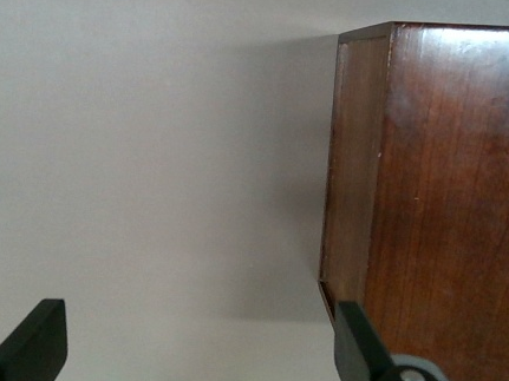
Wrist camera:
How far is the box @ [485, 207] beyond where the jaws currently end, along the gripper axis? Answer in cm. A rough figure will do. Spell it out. Twenty-four centimetres
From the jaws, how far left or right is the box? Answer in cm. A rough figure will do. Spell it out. Right by twenty-four centimetres
